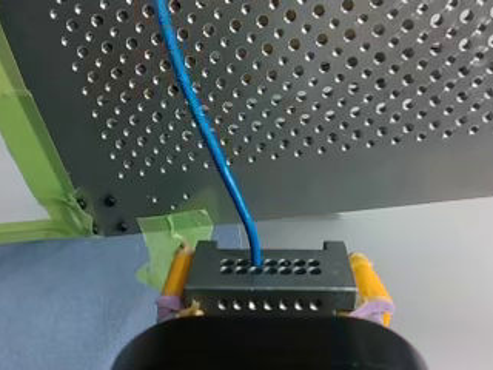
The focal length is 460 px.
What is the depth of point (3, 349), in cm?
59.2
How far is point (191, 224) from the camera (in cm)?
44.7
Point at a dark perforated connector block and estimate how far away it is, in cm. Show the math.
Position in the image: (271, 290)
Endpoints: (187, 279), (353, 279)
Span in the image = 353 − 187 = 166 px
Physical span ≈ 4.0 cm
Distance from the camera = focal length × physical span / span in the image = 460 × 4.0 / 166 = 11.1 cm
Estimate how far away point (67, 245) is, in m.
0.575
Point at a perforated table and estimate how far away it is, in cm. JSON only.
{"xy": [399, 93], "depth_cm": 35.9}
